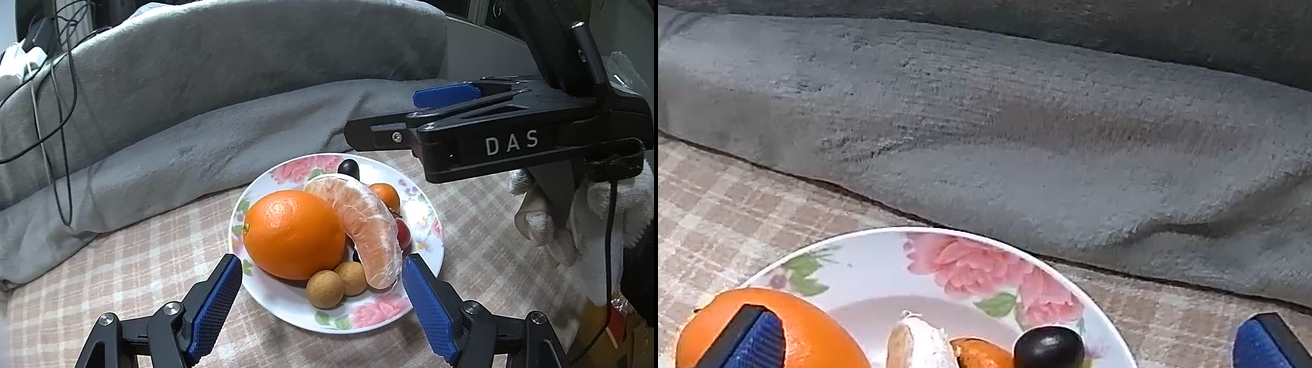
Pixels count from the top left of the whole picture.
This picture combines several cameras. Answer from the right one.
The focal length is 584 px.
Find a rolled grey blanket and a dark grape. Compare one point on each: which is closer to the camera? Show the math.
Rolled grey blanket: at (1094, 31), depth ~ 24.4 cm
Dark grape: at (1047, 357), depth ~ 18.4 cm
Depths: 18.4 < 24.4
Closer to the camera: dark grape
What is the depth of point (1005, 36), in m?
0.25
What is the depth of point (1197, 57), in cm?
23.4
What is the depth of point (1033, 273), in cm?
21.7
